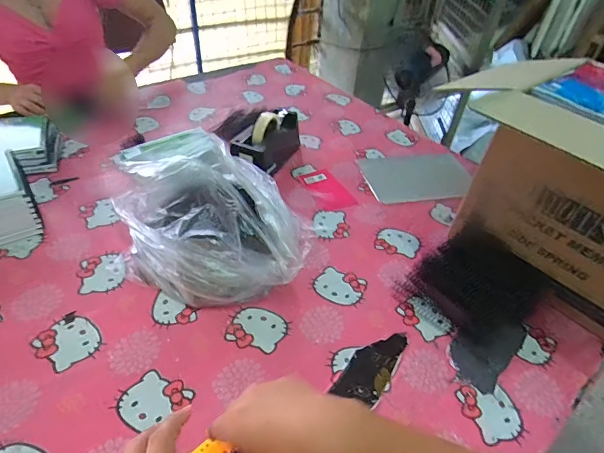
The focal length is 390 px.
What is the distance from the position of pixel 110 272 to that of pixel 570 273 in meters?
0.730

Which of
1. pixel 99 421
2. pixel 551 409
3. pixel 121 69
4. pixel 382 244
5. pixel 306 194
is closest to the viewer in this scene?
pixel 99 421

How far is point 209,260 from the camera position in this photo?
1.836ft

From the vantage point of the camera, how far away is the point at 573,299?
0.624 m

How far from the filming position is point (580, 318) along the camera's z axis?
2.046ft

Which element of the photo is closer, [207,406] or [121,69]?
[207,406]

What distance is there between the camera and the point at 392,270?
68.8 centimetres

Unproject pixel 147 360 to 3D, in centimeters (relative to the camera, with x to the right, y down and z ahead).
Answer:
(-21.0, 18.2, 53.2)

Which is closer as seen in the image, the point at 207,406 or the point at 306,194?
the point at 207,406

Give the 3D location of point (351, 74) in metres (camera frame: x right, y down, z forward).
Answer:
(0.276, -0.843, 2.165)

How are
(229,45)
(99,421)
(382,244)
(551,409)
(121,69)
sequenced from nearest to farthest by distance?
(99,421) < (551,409) < (382,244) < (121,69) < (229,45)

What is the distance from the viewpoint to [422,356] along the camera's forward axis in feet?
1.869

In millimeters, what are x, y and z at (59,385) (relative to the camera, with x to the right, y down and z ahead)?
(-309, 203, 498)

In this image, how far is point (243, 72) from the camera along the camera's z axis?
1.279 meters

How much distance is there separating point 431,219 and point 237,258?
435mm

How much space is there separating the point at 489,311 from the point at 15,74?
1.321m

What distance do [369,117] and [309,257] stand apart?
582 mm

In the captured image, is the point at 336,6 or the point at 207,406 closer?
the point at 207,406

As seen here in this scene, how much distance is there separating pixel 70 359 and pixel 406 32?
220.1cm

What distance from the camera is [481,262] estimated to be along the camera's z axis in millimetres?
670

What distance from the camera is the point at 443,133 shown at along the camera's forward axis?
2.597 m

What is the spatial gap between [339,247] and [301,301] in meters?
0.147

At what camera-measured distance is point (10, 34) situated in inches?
40.46
